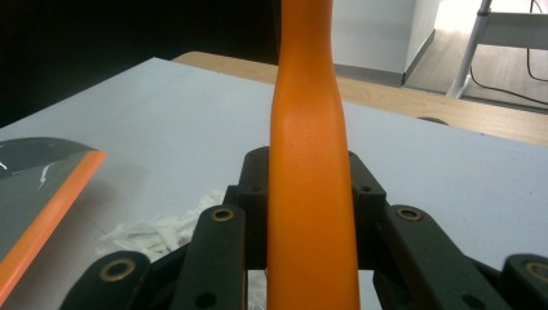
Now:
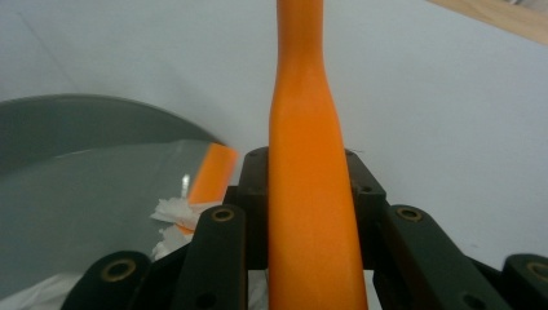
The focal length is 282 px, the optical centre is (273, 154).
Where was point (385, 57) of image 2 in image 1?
[237, 123]
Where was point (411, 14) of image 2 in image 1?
[258, 96]
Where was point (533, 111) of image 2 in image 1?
hidden
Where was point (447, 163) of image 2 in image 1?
hidden
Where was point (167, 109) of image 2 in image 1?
[99, 179]
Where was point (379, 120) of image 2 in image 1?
[225, 159]
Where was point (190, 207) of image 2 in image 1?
[108, 226]
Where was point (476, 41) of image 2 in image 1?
hidden
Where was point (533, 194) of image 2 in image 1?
hidden
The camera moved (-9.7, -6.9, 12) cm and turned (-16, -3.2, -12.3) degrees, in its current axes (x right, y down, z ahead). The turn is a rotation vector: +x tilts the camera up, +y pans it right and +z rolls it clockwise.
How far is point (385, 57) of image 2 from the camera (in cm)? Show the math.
In image 1: (237, 123)
Lens distortion: small
With the camera's turn undone = (237, 123) rotated by (16, 3.2, 12.3) degrees = (268, 33)
Parallax in x = 268 - 385 = -117 px
Pixels from centre = 268 - 273 = -5 px
Depth = (focal length * move right - pixels from centre * move ahead) / parallax = (282 * (-9.7) - (-5) * 12) / (-117) = (-2735.4 - (-60)) / (-117) = -2675.4 / (-117) = 22.9 cm
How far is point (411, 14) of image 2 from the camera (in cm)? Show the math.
In image 1: (258, 96)
Lens distortion: small
With the camera's turn undone = (258, 96) rotated by (16, 3.2, 12.3) degrees = (296, 7)
Parallax in x = 296 - 411 = -115 px
Pixels from centre = 296 - 273 = 23 px
Depth = (focal length * move right - pixels from centre * move ahead) / parallax = (282 * (-9.7) - 23 * 12) / (-115) = (-2735.4 - 276) / (-115) = -3011.4 / (-115) = 26.2 cm
